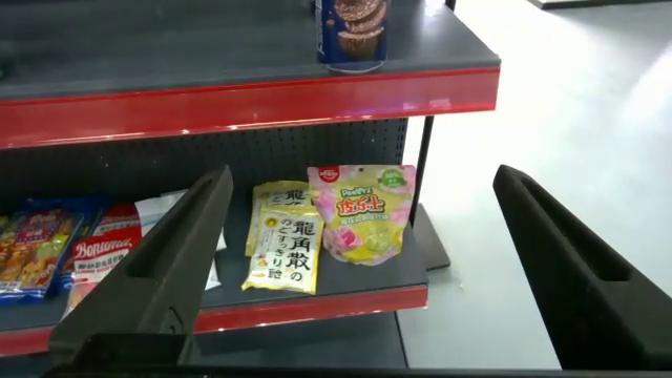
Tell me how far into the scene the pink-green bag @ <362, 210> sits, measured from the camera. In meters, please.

Roughly 0.601 meters.

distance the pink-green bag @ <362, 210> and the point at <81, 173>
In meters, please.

roughly 0.609 meters

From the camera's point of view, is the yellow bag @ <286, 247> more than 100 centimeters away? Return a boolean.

False

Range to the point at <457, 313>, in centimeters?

That's 117.0 centimeters.

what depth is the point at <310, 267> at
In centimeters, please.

Somewhere near 64.6 centimeters.

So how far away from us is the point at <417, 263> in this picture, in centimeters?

Around 68.4 centimeters.

